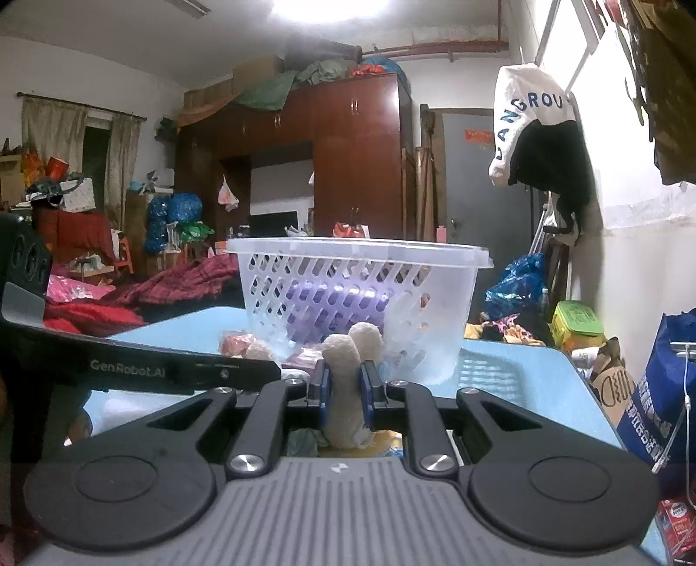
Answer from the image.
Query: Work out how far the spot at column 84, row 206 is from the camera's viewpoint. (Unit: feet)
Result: 7.7
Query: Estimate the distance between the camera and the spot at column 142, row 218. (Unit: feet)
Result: 10.2
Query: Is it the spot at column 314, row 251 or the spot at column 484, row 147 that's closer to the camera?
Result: spot at column 314, row 251
